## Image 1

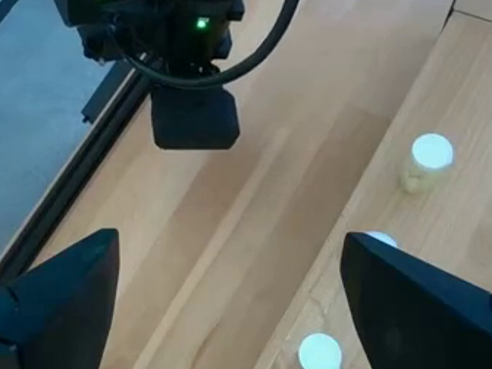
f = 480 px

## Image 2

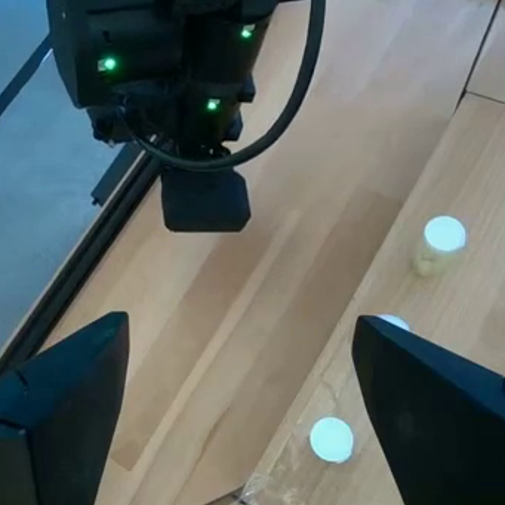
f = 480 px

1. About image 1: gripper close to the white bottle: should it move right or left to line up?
right
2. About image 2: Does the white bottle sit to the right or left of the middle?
right
